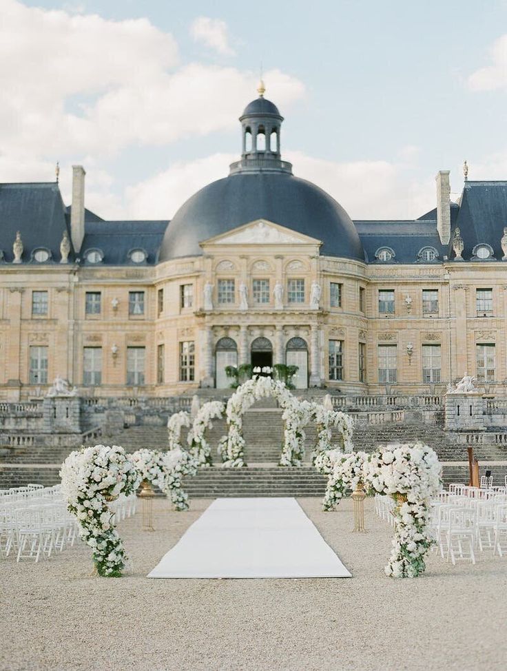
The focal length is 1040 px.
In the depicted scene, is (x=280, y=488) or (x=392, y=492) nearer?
(x=392, y=492)

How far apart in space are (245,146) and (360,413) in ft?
61.1

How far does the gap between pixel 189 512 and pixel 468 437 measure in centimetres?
1342

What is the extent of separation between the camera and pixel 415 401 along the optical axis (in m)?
41.4

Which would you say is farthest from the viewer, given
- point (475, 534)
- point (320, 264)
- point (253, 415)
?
point (320, 264)

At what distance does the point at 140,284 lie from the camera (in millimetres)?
50281

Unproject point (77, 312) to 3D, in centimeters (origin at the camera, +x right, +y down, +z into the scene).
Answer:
(-844, -111, 5003)

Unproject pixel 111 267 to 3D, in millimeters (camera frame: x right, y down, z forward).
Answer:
(-6832, -3275, 50375)

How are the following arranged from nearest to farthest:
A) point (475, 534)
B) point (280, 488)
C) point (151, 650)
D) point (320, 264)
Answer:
point (151, 650)
point (475, 534)
point (280, 488)
point (320, 264)

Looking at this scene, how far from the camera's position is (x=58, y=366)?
49.2 metres

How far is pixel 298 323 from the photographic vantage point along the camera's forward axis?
46.7 metres

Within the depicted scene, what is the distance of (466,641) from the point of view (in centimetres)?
912

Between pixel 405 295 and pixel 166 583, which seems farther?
pixel 405 295

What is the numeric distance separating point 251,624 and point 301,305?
123 ft

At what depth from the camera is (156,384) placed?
49062mm

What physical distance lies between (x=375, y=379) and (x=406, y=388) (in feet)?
4.84

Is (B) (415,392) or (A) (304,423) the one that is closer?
(A) (304,423)

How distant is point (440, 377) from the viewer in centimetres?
4950

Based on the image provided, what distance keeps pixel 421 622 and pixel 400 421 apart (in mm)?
26546

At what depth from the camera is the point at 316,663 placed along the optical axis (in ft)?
27.6

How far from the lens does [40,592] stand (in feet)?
38.8

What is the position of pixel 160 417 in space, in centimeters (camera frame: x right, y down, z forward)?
(-335, 295, 3775)

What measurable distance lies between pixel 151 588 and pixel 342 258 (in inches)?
1459
